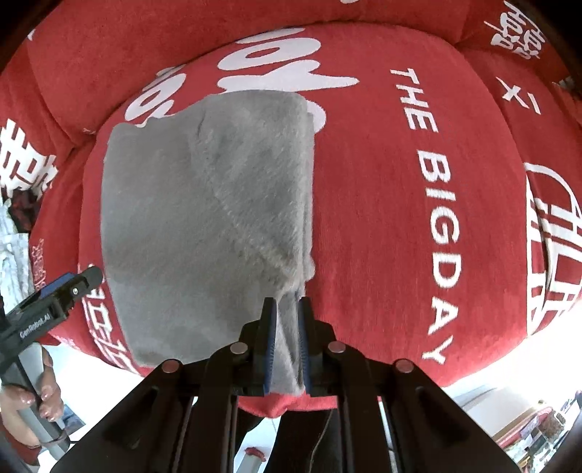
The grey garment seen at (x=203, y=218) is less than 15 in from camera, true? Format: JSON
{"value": true}
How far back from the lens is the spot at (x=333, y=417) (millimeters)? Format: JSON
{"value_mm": 279}
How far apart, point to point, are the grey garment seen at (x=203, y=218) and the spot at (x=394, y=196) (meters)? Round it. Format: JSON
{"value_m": 0.16}
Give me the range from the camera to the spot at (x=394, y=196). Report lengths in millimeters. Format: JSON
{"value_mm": 181}
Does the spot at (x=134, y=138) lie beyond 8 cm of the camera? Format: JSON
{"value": true}
